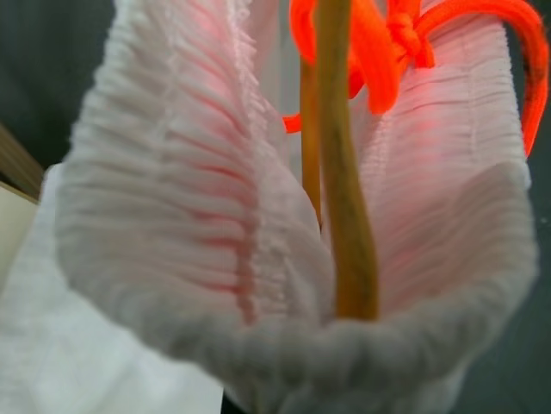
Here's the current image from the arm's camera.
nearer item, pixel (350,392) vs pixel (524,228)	Pixel (524,228)
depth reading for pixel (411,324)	96mm
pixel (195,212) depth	101mm
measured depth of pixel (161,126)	106mm
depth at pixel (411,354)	96mm
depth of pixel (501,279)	77mm
